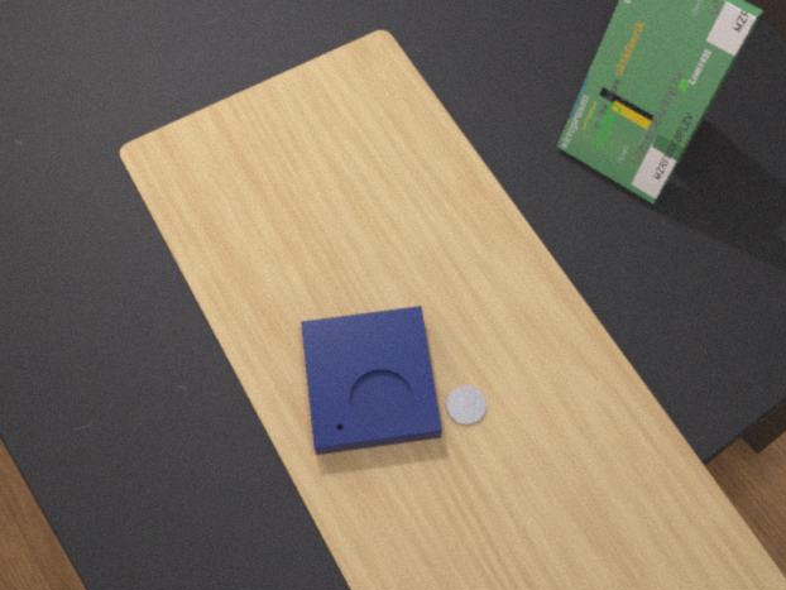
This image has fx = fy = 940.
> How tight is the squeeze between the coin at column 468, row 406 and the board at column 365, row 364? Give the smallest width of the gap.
0.6 cm
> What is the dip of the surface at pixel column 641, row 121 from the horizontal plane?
68 deg
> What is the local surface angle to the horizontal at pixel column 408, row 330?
0 deg
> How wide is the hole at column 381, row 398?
3.9 cm
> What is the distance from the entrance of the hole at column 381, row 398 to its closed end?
0.3 cm
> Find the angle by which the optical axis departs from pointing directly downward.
26 deg
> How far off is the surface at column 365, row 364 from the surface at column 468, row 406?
6.9 cm
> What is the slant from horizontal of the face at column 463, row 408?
0 deg
